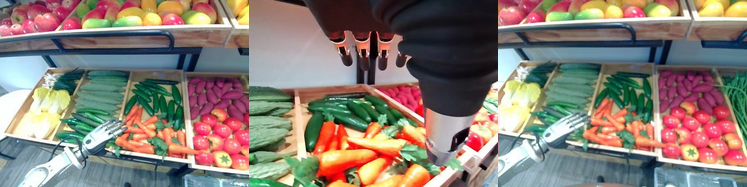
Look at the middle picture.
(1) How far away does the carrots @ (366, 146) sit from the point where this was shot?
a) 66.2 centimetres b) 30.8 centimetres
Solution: b)
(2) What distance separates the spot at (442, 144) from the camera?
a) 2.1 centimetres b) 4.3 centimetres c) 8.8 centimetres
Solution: c)
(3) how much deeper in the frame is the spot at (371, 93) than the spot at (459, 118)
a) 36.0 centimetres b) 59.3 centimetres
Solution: b)
